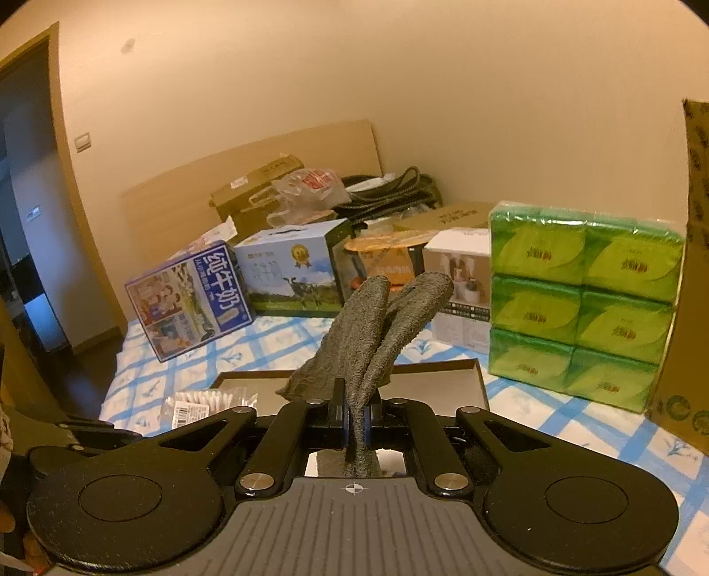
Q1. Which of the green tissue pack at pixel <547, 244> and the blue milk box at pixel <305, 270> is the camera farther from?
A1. The blue milk box is deeper.

